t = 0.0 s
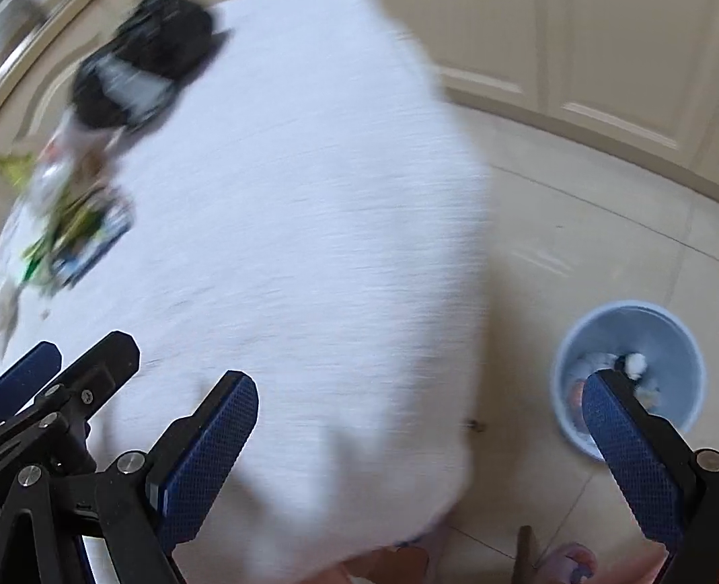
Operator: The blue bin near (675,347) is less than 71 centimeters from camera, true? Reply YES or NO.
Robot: YES
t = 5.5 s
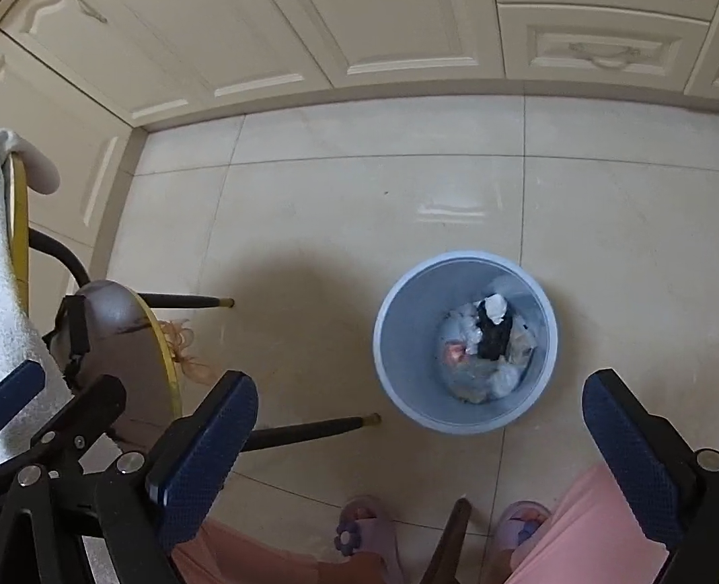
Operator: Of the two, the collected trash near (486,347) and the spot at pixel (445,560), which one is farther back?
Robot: The collected trash near (486,347)
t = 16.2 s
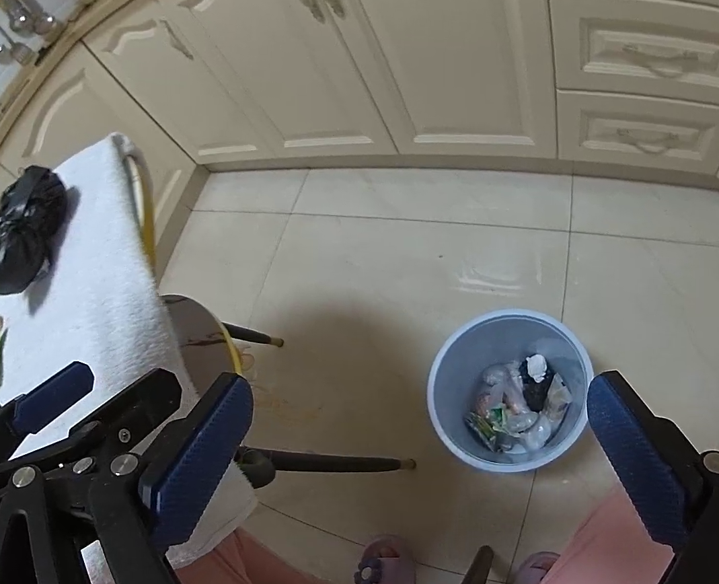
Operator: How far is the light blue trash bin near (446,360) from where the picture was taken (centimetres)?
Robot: Approx. 60.5 centimeters
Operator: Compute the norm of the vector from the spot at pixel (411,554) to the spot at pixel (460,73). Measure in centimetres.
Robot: Approx. 95.0 centimeters
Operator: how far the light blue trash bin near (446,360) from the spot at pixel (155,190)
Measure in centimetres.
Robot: Approx. 111.3 centimeters
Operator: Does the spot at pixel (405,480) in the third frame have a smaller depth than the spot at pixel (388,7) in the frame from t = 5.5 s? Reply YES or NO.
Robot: NO
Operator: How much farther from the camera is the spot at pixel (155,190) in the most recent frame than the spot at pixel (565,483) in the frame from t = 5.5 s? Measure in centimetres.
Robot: 59.7 centimeters
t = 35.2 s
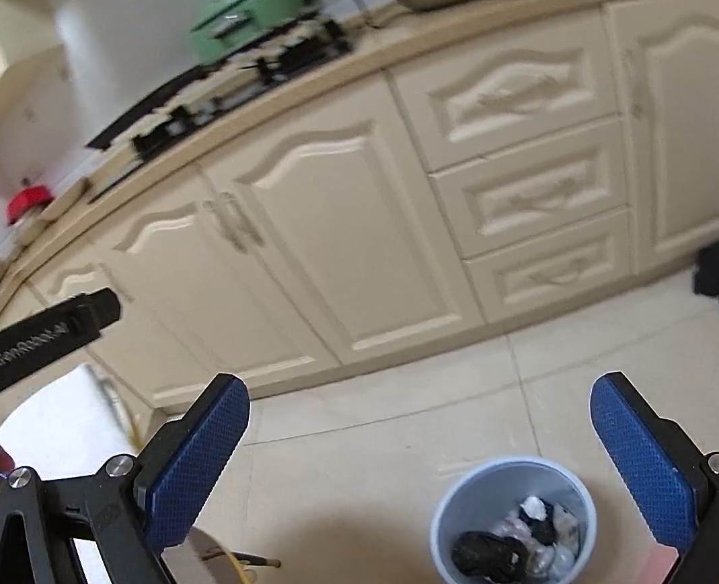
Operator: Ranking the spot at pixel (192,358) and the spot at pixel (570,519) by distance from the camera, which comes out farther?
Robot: The spot at pixel (192,358)
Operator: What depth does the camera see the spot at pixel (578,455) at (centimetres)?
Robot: Approx. 73.4 centimeters
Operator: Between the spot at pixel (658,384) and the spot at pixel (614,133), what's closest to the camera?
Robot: The spot at pixel (614,133)
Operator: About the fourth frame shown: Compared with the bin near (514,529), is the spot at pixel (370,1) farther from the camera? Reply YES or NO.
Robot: YES
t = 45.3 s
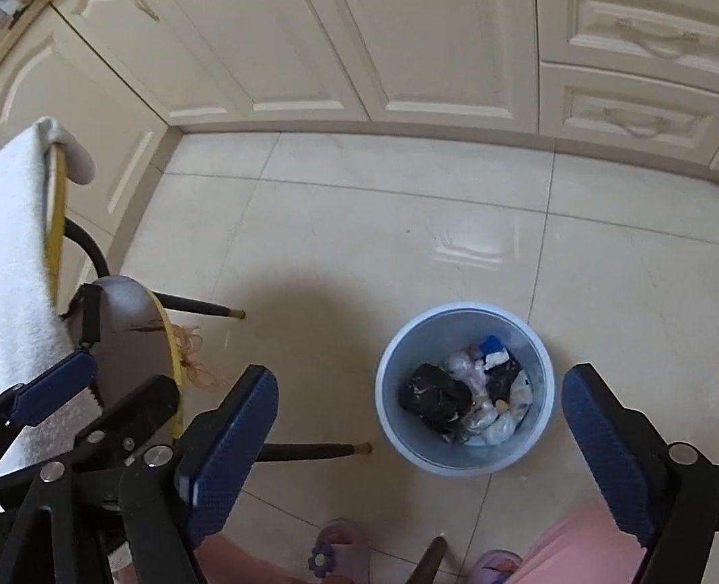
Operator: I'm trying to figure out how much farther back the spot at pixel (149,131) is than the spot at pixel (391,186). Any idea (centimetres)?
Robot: Approx. 24.3 centimeters
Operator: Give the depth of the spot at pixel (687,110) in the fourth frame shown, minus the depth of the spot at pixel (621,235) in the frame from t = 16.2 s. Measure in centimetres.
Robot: -22.0 centimeters
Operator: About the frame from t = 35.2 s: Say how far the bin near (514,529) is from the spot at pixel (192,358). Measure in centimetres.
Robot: Approx. 94.3 centimeters
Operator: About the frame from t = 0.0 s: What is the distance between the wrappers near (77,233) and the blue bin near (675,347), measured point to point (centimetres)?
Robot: Approx. 75.1 centimeters
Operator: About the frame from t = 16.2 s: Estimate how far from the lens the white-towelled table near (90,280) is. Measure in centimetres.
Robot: Approx. 27.4 centimeters
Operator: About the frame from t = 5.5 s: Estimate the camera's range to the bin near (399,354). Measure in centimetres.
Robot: Approx. 61.2 centimeters
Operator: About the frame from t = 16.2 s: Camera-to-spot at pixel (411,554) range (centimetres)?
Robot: Approx. 71.4 centimeters
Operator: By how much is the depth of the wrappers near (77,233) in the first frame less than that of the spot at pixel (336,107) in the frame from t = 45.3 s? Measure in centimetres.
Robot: 67.6 centimeters
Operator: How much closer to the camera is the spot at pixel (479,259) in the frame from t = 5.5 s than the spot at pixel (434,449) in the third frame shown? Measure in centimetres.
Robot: 24.7 centimeters
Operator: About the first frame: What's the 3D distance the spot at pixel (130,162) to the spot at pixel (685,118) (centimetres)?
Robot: Approx. 91.0 centimeters
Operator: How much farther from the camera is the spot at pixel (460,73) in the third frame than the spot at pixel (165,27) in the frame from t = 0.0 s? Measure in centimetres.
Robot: 44.0 centimeters
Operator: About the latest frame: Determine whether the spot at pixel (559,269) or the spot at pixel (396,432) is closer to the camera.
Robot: The spot at pixel (396,432)
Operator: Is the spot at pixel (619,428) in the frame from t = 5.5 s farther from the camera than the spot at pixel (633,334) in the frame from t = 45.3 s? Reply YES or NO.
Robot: NO
